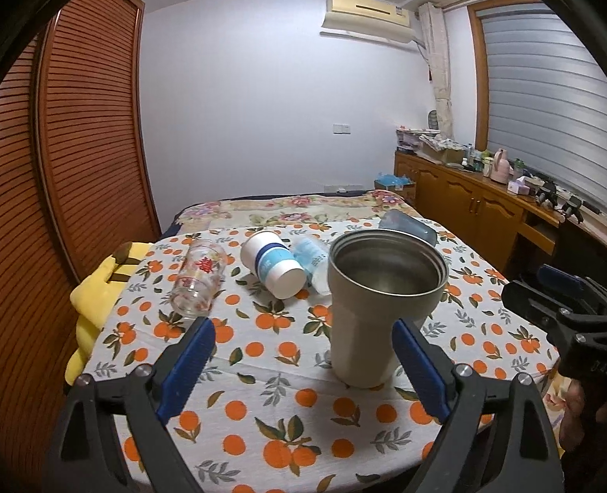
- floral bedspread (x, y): <298, 209>
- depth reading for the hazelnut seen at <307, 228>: Not found.
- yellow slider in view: N.
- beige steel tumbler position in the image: <369, 307>
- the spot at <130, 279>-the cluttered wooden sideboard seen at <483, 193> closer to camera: The spot at <130, 279>.
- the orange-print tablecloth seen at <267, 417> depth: 17.5 cm.
